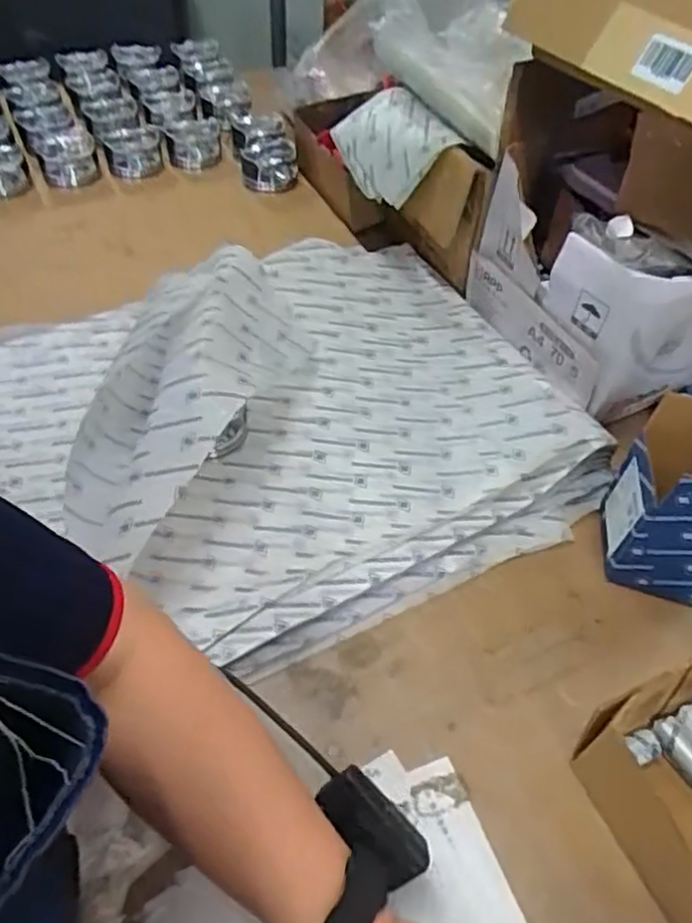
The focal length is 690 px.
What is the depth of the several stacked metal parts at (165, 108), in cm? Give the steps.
Edge pixels: (133, 44), (202, 171)
True size ~ 23.2 cm
Size in pixels = sqrt((202 - 133)**2 + (171 - 44)**2) = 145 px
Distance = focal length * true size / size in pixels = 690 * 23.2 / 145 = 110.4 cm
